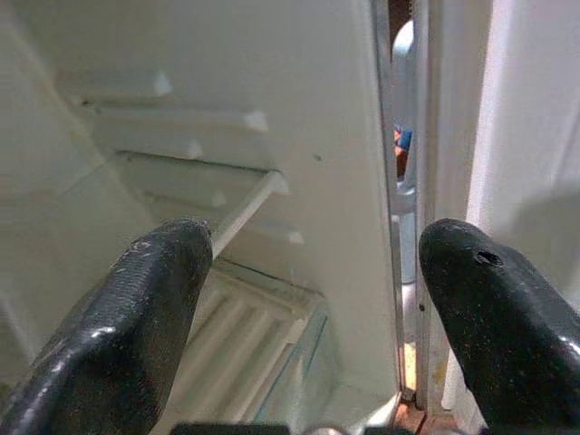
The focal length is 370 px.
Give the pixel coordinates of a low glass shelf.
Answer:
[264,317]

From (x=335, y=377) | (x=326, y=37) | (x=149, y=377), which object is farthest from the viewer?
(x=335, y=377)

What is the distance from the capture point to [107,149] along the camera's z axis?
405mm

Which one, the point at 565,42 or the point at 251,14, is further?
the point at 251,14

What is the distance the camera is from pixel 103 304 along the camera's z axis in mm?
60

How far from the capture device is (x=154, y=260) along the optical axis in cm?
7.1

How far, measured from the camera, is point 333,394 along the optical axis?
0.543 meters

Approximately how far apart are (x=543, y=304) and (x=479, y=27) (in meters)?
0.144

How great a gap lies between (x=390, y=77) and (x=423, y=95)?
0.071 ft

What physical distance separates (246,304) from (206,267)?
0.321 meters

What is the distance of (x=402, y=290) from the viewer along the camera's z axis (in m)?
0.349

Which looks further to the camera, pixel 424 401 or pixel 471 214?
pixel 424 401

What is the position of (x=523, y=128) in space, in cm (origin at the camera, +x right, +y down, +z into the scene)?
(11.4, -4.4, 17.6)

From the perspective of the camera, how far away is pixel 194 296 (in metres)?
0.091

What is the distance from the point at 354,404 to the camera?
0.534 metres

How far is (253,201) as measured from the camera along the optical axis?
28.3 cm

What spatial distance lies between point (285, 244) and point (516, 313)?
0.315 m

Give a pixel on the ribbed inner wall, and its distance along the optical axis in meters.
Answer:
[182, 136], 0.323 meters

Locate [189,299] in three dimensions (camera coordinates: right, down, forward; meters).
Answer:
(-0.024, 0.019, 0.086)
